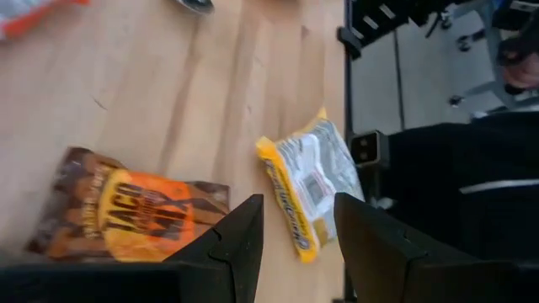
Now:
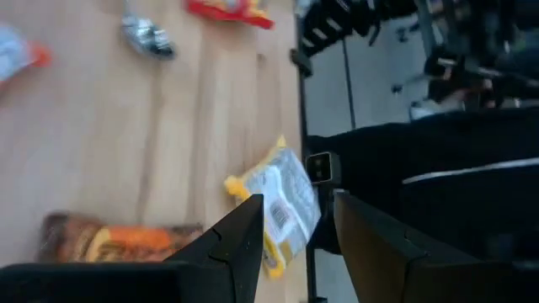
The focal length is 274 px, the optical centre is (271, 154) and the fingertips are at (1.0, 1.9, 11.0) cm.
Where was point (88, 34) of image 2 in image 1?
out of view
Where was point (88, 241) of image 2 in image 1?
[104, 179]
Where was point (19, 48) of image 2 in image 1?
out of view
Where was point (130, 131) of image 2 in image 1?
[162, 81]
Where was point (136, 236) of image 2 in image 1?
[156, 183]
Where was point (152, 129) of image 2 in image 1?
[184, 82]
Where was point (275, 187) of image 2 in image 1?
[313, 159]
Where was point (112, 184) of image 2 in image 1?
[137, 131]
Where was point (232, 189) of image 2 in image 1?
[265, 153]
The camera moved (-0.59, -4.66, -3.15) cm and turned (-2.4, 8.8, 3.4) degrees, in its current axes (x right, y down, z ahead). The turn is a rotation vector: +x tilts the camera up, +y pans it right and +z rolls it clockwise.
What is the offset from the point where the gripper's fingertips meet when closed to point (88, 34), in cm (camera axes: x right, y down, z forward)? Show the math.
Same point in image 1: out of view, so can't triangulate
Depth by eye ~ 24.6 cm
Right of the camera ~ -16.7 cm
Down from the camera ~ -11.0 cm
Offset = (right, down, depth) - fingertips = (-16.7, -11.0, 24.6) - (1.0, 1.9, 11.0) = (-17.7, -12.9, 13.6) cm
Would the fingertips close on that exact spot? no
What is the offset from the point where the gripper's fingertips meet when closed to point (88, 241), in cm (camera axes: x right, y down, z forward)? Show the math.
Same point in image 1: (104, 179)
Lens distortion: small
With the camera's turn undone = (104, 179) rotated by (2.4, -8.8, -3.4) degrees = (42, 182)
Shift in y = 182 - 241 = -59 px
Pixels from centre = 182 - 154 = 28 px
Depth = (focal length * move down - pixels from centre * move ahead) / shift = (274 * (-4.66) - 28 * (-3.15)) / (-59) = (-1276.84 - (-88.2)) / (-59) = -1188.64 / (-59) = 20.1 cm
Right of the camera ~ -13.6 cm
Down from the camera ~ 6.6 cm
Offset = (right, down, depth) - fingertips = (-13.6, 6.6, 20.1) - (1.0, 1.9, 11.0) = (-14.6, 4.7, 9.1) cm
Would the fingertips close on that exact spot? no
